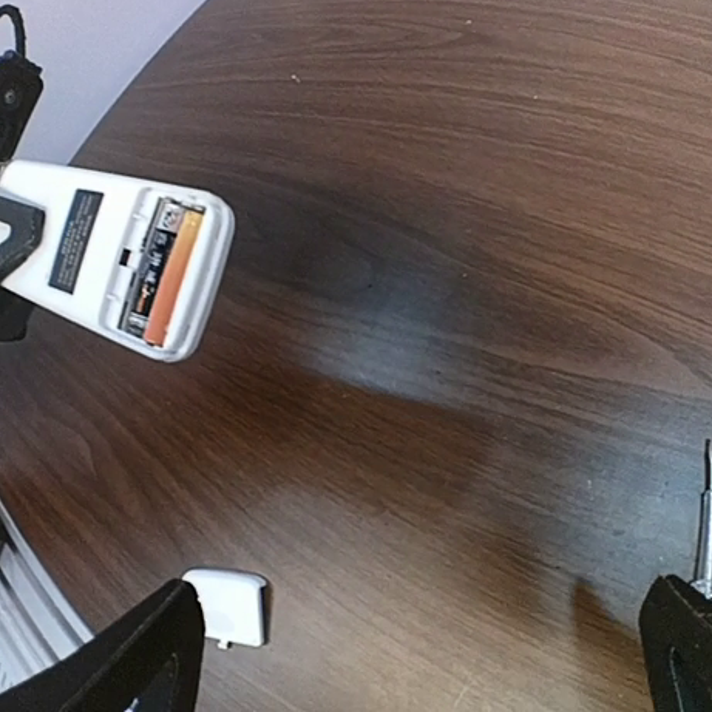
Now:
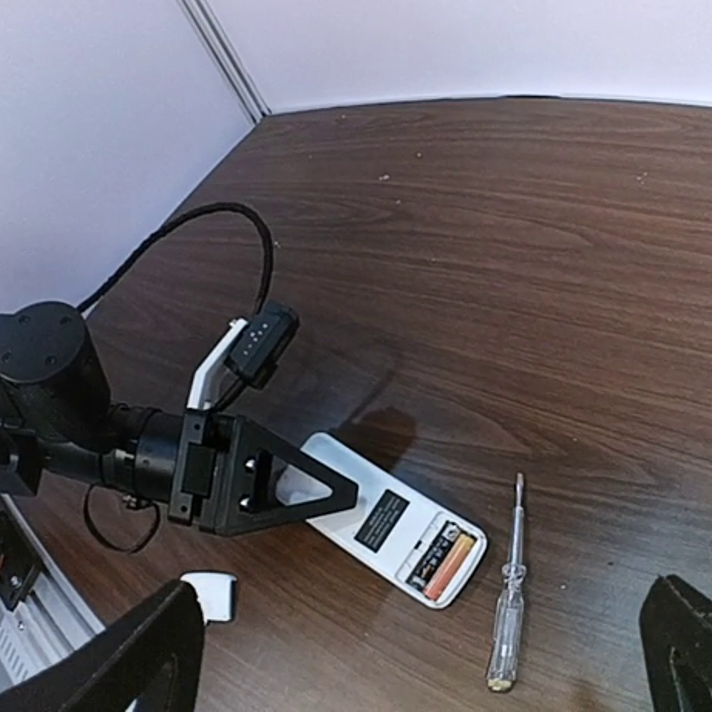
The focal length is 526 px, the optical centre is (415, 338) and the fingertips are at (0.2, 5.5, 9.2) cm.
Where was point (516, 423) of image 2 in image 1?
[696, 353]
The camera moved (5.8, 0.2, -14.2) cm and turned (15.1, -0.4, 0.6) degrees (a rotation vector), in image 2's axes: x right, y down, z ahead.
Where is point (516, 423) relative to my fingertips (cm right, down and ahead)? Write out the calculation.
Same point in image 1: (696, 353)
Lens distortion: too large to triangulate
Estimated depth ≈ 33.7 cm
Right of the camera ≈ 6.7 cm
Down from the camera ≈ 5.6 cm
Offset = (right, down, depth) - fingertips = (6.7, 5.6, 33.7) - (0.2, 5.5, 9.2) = (6.5, 0.1, 24.5) cm
If I closed now, would that point be between the fingertips? no
